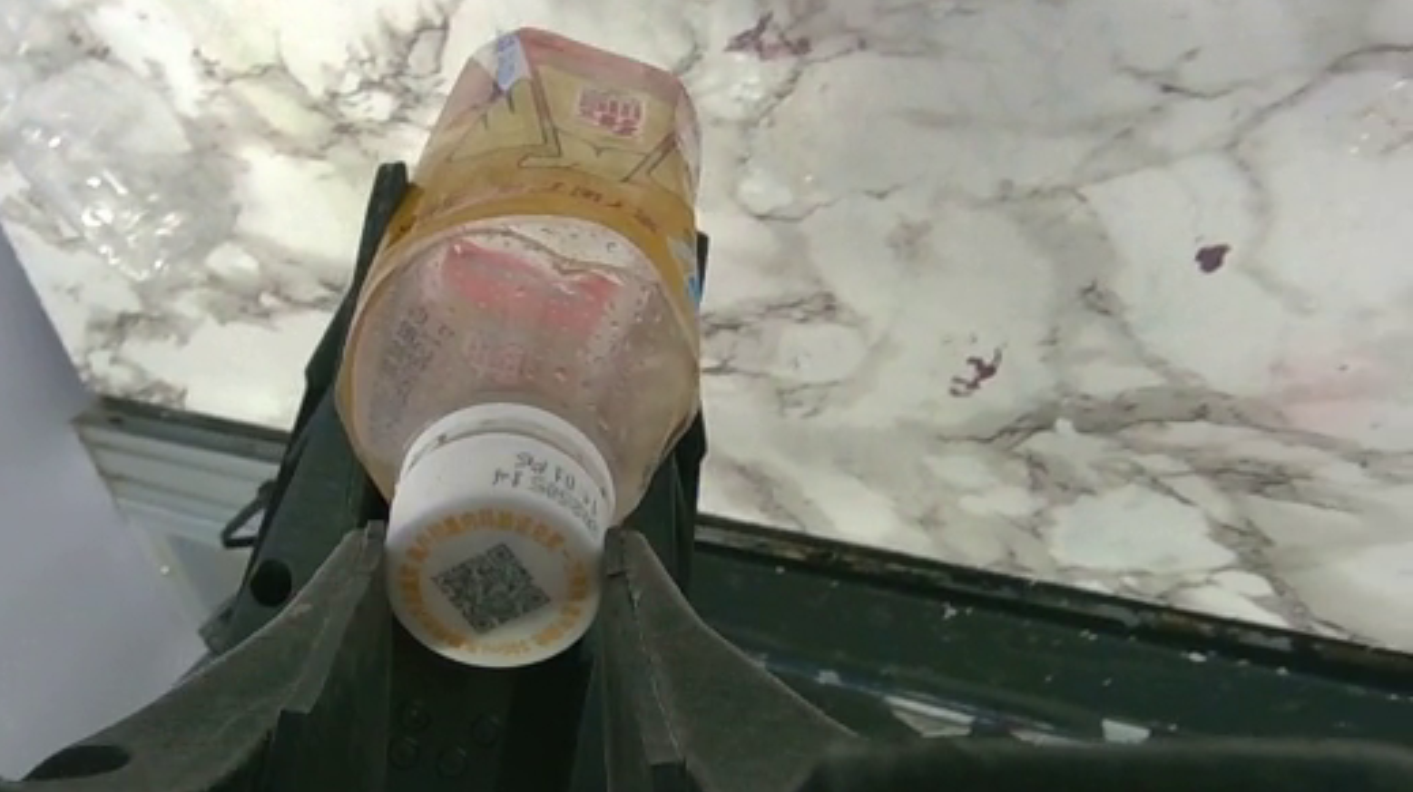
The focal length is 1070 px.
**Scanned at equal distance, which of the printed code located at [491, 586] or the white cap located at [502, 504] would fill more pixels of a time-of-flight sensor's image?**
The white cap

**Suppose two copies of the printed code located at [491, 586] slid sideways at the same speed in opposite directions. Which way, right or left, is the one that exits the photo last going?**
Right

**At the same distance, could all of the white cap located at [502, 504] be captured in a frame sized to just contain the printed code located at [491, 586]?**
No

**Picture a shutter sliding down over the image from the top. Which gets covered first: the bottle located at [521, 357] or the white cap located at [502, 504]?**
The bottle

